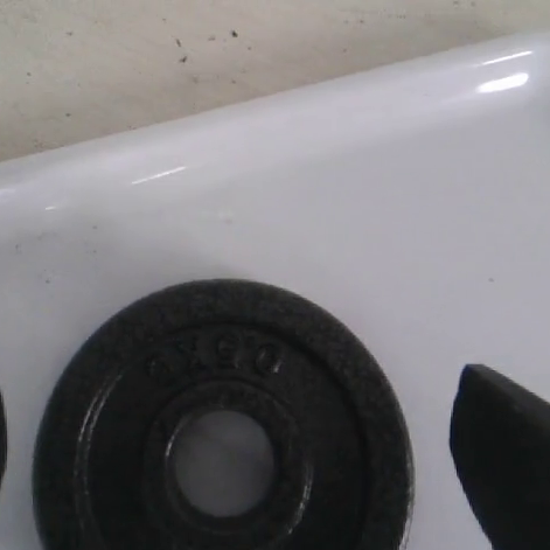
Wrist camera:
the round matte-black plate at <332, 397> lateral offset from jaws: 24 mm right
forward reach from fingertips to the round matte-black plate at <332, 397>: 20 mm
